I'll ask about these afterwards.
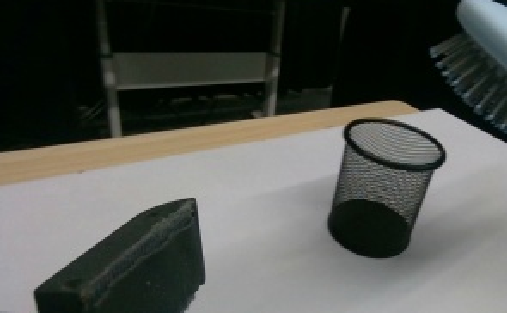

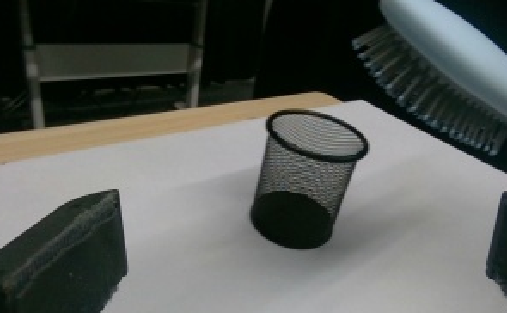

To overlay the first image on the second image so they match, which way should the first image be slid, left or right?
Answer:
left
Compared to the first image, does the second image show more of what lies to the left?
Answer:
no
